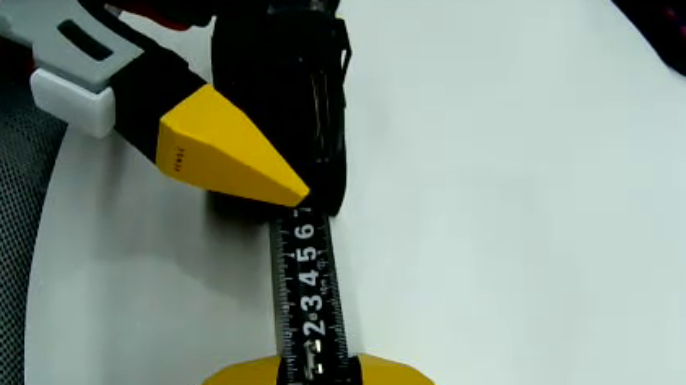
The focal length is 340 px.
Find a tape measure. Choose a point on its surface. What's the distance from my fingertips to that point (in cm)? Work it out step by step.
Where the fingertips would meet: at (329, 342), depth ≈ 12.5 cm
Tape measure: at (309, 317), depth ≈ 11.1 cm
Ahead = object depth - fingertip depth = 11.1 - 12.5 = -1.4 cm
Right of the fingertips ≈ -0.7 cm
Down from the fingertips ≈ -1.7 cm
Total distance = √(ahead² + right² + down²) = √((-1.4)² + (-0.7)² + (-1.7)²) = 2.3 cm
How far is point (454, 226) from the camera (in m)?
0.144
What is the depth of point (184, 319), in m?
0.132
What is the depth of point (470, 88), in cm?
17.9
